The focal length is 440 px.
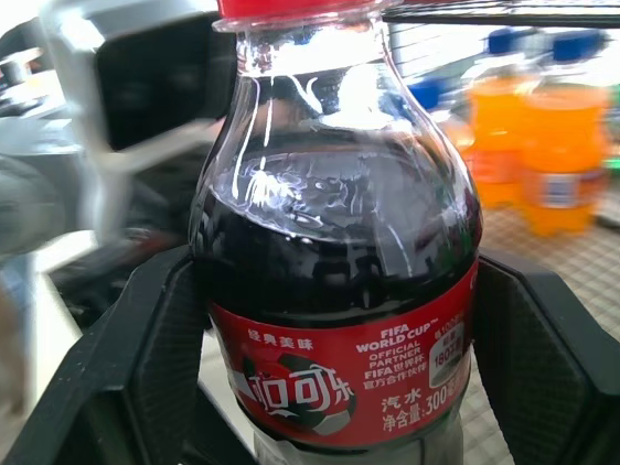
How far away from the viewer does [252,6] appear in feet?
0.213

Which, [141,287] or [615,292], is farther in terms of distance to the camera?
[615,292]

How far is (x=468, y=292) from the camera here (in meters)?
0.078

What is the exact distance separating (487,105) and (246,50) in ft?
1.131

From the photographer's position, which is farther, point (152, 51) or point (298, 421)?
point (152, 51)

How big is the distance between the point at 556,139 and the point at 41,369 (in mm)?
477

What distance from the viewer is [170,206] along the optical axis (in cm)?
13.1

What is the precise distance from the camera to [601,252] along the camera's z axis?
0.352 m

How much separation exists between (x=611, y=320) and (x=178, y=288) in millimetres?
322

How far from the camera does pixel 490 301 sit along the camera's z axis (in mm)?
84

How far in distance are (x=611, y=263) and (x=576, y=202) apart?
54 millimetres

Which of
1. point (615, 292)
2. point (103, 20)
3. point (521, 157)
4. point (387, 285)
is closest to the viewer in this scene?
point (387, 285)

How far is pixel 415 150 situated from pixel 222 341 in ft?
0.167

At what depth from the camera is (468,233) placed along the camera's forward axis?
0.075 metres

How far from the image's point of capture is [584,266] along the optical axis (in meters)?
0.344

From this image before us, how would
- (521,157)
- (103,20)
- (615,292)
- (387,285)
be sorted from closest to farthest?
1. (387,285)
2. (103,20)
3. (615,292)
4. (521,157)

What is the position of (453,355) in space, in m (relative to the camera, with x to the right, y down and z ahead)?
(0.026, 0.022, 0.080)

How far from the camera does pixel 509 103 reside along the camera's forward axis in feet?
1.183

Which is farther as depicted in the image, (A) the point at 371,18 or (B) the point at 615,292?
(B) the point at 615,292

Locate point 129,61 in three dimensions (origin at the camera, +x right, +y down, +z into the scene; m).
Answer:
(-0.043, -0.041, 0.102)

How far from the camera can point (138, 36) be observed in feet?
0.329

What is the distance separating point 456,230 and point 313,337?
0.096ft

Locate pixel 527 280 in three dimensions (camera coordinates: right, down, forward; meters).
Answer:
(0.037, 0.008, 0.076)
